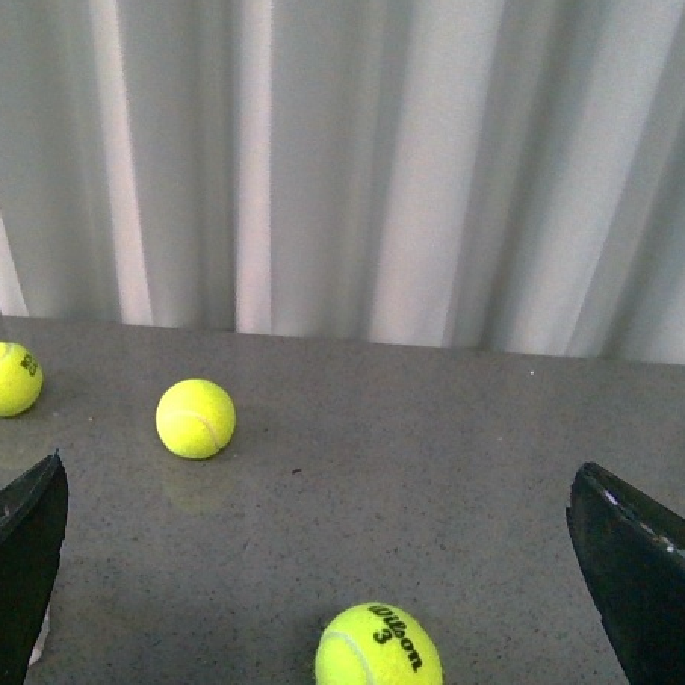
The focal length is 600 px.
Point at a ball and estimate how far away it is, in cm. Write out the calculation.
Position in the image: (374, 650)
Endpoints: (318, 649), (436, 649)
Apparent size = 436 - 318 = 118 px
Actual size ≈ 6.2 cm
Depth = focal length * actual size / apparent size = 600 * 6.2 / 118 = 31.5 cm
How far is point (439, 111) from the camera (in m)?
0.570
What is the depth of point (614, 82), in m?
0.547
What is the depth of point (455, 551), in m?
0.439
